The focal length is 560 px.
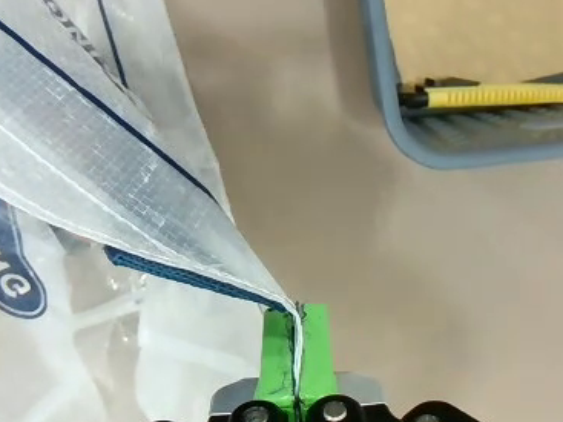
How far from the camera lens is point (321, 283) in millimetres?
353

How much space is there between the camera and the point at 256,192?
343 mm

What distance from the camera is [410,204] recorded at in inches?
13.41

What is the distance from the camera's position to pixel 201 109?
0.34 metres

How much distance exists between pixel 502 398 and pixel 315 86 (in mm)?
257

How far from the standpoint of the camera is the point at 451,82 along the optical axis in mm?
303

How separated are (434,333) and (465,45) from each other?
0.619 feet

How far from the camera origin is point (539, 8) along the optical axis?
0.28 meters

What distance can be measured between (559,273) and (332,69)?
20.6 cm

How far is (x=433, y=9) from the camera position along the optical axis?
11.85 inches

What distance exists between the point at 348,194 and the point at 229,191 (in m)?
0.07

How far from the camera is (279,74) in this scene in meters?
0.33

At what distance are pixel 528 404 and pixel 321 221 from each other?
0.21 m

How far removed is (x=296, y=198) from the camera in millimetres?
343

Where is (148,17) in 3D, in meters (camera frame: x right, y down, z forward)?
(-0.081, -0.115, 0.314)

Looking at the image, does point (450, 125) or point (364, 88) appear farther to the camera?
point (364, 88)

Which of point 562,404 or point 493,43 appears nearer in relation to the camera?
point 493,43

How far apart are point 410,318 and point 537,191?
4.70 inches

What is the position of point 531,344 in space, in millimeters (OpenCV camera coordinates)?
(176, 95, 358)

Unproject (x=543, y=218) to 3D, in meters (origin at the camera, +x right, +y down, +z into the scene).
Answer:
(0.173, 0.005, 0.338)
